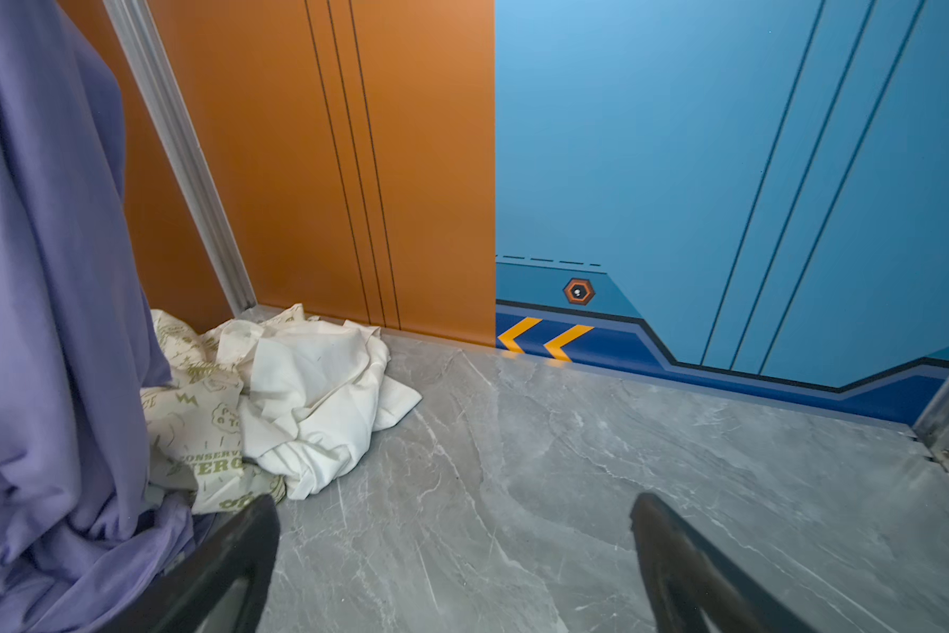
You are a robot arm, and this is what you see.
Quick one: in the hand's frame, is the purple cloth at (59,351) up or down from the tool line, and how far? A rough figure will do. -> Move 0.04 m down.
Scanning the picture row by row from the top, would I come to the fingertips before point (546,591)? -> Yes.
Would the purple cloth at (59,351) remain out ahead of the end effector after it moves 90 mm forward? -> yes
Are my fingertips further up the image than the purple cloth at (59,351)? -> No.
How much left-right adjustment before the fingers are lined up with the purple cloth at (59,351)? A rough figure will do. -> It's 0.24 m to the left.
